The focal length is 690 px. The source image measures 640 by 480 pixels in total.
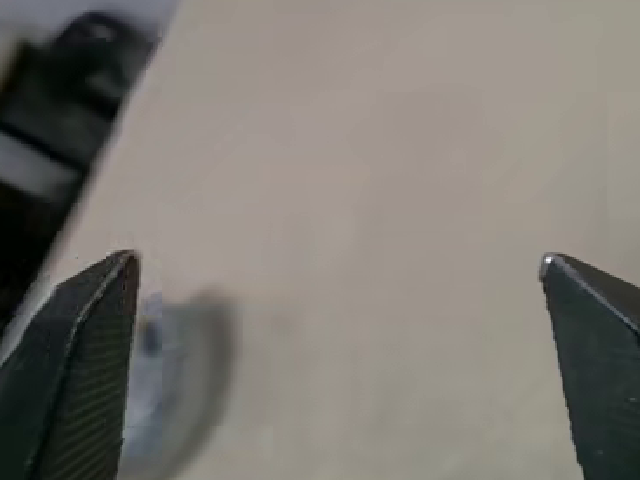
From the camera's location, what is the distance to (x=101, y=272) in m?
0.094

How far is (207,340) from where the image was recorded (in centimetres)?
31.7

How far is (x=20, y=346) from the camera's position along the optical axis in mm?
77

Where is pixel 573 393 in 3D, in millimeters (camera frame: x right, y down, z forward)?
(34, 21, 99)

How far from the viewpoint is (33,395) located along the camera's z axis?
0.234 ft

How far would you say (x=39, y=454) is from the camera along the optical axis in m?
0.066

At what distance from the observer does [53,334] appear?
0.078 metres

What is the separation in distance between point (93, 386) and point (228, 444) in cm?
20.7

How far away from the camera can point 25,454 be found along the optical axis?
66 millimetres

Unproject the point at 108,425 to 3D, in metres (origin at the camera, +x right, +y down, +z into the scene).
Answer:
(-0.026, 0.022, 0.083)

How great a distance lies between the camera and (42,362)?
0.244ft

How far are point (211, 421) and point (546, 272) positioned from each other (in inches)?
8.36

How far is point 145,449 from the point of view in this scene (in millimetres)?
313

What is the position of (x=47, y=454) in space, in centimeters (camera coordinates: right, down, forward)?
(-2.7, 2.1, 6.7)
